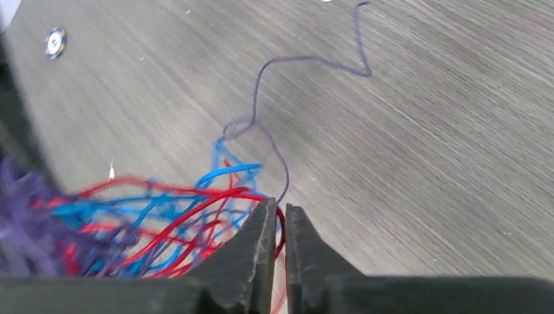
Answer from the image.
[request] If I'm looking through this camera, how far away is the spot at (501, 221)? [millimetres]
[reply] 255 millimetres
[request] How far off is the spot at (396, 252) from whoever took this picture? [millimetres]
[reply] 286 millimetres
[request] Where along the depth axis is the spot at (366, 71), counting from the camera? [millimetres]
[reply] 312 millimetres
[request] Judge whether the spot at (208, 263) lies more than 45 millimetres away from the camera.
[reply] yes
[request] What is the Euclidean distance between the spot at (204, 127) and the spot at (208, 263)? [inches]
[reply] 12 inches
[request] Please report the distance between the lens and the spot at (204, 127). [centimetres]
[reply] 39 centimetres
